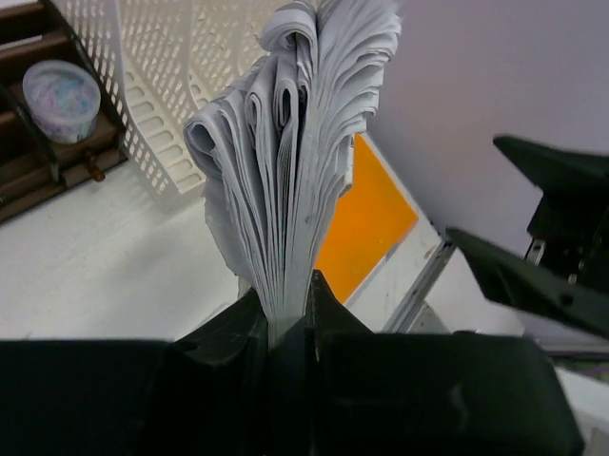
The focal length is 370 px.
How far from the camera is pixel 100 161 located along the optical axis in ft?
1.392

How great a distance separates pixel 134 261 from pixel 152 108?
214 millimetres

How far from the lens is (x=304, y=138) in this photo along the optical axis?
98 mm

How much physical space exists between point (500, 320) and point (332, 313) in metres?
0.868

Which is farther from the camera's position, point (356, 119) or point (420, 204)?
point (420, 204)

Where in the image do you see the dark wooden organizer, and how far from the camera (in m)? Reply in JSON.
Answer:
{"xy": [43, 161], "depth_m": 0.373}

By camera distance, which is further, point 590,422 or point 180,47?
point 590,422

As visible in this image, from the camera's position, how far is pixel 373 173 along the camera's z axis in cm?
71.0

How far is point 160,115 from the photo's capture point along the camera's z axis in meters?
0.514

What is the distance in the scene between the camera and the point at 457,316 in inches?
29.60

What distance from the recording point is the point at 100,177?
43.0 centimetres

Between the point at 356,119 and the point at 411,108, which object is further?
the point at 411,108

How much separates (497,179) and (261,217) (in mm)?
690

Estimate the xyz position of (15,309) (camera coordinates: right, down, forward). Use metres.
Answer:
(-0.308, 0.081, 0.388)

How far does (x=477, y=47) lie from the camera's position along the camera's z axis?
56.9 cm

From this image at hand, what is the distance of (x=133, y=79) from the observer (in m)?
0.505

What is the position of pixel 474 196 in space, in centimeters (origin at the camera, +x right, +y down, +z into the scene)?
(32.9, -7.2, 72.8)

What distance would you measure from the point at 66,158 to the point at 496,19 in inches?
23.39
